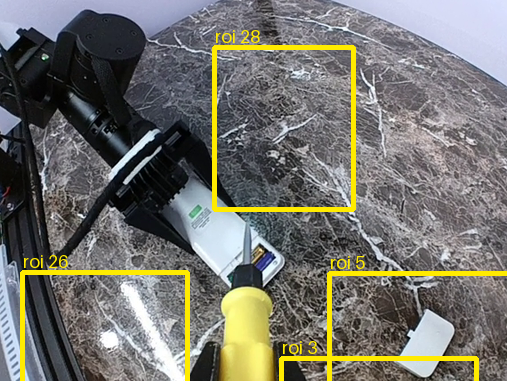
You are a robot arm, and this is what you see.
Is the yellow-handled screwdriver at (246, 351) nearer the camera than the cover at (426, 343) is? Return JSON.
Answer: {"value": true}
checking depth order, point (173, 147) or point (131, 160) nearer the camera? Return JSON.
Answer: {"value": "point (131, 160)"}
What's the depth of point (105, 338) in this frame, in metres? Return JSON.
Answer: {"value_m": 0.276}
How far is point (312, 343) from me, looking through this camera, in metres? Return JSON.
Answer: {"value_m": 0.243}
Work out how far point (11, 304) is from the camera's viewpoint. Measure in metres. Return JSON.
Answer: {"value_m": 0.315}
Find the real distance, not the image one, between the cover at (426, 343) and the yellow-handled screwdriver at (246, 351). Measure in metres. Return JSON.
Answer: {"value_m": 0.218}
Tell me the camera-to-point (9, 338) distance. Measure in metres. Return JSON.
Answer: {"value_m": 0.287}
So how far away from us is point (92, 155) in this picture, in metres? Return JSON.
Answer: {"value_m": 0.437}
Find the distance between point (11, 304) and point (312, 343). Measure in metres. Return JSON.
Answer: {"value_m": 0.404}
